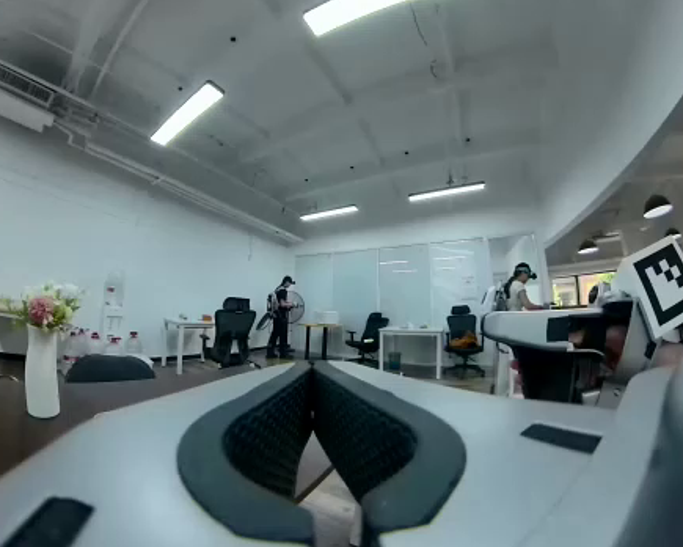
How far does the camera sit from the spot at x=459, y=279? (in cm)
about 429.0 cm
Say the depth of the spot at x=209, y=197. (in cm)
about 317.2 cm
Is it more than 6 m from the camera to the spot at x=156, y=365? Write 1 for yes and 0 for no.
0
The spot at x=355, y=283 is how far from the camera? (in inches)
about 199.3 in
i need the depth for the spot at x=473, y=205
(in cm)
about 435.4 cm
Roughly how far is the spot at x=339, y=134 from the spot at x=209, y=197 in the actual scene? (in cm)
about 225.6 cm
